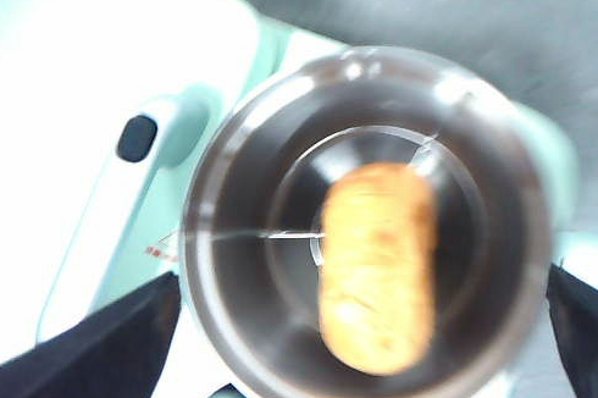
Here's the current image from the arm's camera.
what length is the orange-brown potato at x=377, y=265
Answer: approximately 3.4 inches
Would you mind estimating how wide the orange-brown potato at x=377, y=265 is?
Answer: approximately 1.8 inches
Please tell me the depth of the steamer at x=366, y=232 as seen from the camera.
Answer: approximately 8.6 inches
